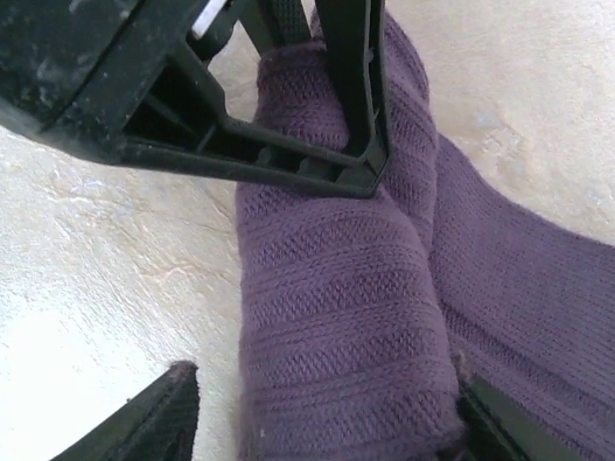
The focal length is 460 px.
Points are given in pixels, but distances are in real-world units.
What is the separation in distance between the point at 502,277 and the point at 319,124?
60 mm

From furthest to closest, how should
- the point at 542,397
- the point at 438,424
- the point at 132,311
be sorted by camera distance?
1. the point at 132,311
2. the point at 542,397
3. the point at 438,424

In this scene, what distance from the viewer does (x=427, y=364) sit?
0.07m

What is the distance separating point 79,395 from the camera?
119mm

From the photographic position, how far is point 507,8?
17.6cm

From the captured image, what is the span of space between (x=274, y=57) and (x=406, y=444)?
0.271 feet

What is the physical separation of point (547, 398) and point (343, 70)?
8.6cm

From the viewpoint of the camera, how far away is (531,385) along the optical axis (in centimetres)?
10.5

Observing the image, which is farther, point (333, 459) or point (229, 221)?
point (229, 221)

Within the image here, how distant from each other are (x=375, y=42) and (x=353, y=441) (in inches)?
2.77

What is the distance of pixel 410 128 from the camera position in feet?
0.35

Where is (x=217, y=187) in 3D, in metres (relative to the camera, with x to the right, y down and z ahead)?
(-0.027, -0.013, 0.142)

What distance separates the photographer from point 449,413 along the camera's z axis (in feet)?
0.23

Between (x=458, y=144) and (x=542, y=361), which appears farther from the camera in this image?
(x=458, y=144)

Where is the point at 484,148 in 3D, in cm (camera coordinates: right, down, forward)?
(6.0, -2.8, 15.3)

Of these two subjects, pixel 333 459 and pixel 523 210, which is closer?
pixel 333 459

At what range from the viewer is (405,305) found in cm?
7.6

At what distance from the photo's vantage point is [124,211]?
137mm

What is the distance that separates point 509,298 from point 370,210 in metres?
0.05

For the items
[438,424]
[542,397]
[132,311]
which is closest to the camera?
[438,424]

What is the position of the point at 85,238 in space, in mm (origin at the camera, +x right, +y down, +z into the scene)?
(-64, 2, 133)

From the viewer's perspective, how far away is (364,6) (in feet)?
0.26

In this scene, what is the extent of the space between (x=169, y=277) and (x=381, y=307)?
75 millimetres
